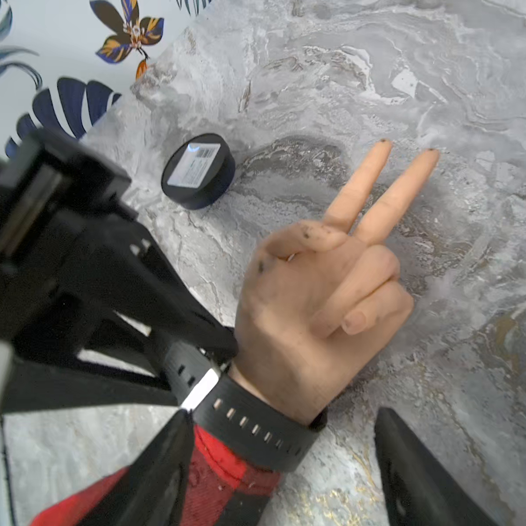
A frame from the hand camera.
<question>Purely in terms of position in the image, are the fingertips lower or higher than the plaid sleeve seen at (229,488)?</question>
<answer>higher</answer>
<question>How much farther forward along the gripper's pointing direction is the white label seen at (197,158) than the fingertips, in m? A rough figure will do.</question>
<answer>0.26</answer>
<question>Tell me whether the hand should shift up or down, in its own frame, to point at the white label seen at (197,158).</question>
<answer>up</answer>
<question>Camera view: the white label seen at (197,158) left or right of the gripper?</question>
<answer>left</answer>
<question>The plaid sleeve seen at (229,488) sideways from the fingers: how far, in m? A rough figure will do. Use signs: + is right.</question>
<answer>-0.03</answer>
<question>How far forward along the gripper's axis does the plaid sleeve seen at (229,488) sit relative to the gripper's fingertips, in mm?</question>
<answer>17</answer>
